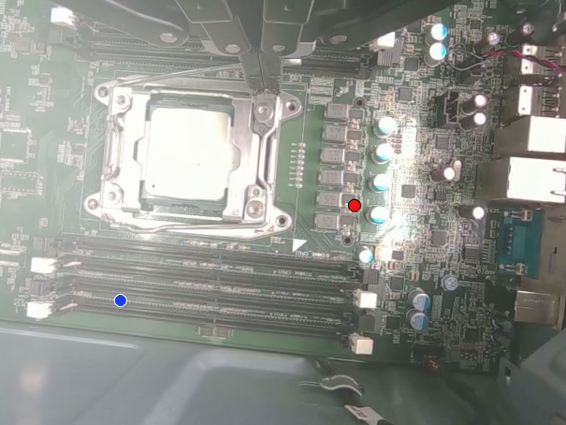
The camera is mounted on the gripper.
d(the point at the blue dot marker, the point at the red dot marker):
125 millimeters
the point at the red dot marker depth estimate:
181 millimeters
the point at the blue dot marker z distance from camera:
185 millimeters
